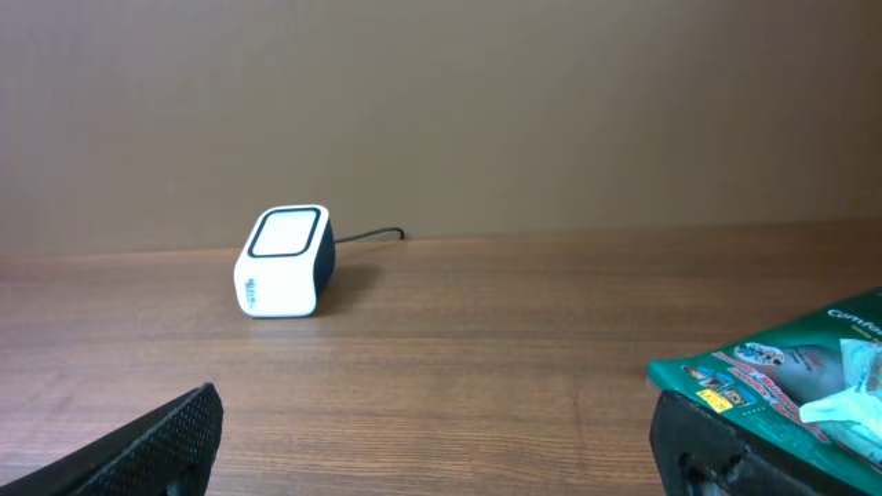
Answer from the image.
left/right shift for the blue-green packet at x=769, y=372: right by 248 mm
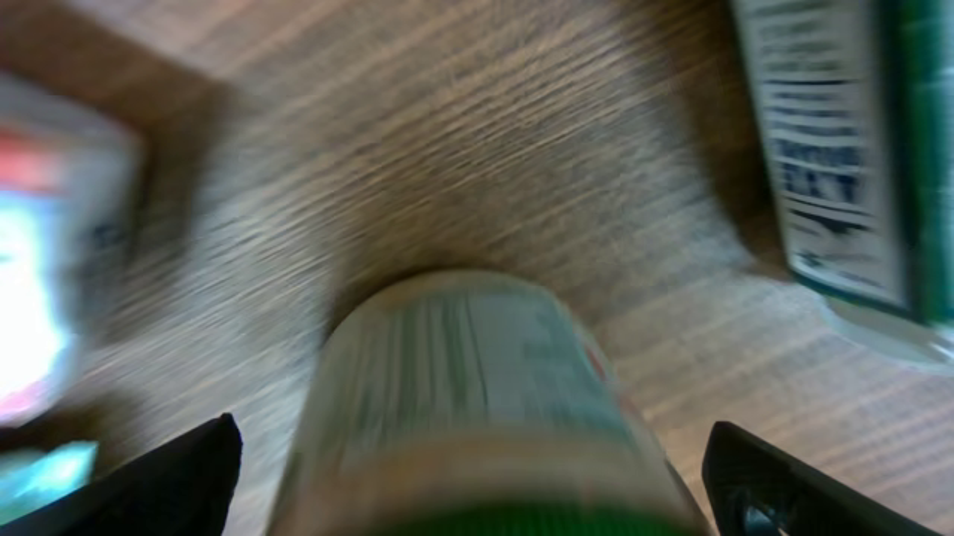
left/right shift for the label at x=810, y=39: right by 52 mm
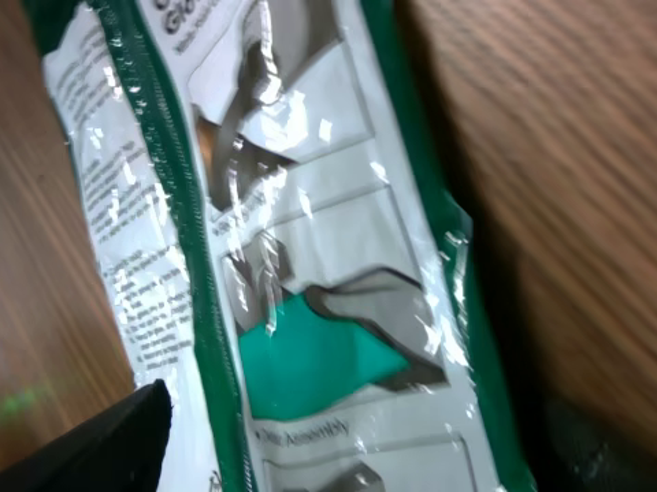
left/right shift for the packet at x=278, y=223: left by 15 mm
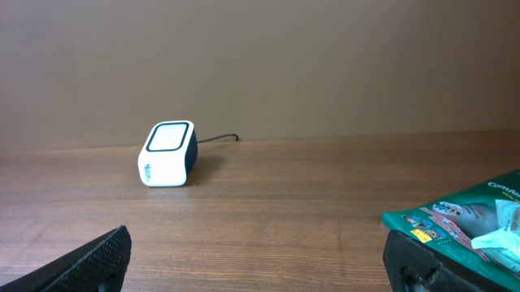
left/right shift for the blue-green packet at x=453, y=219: right by 249 mm
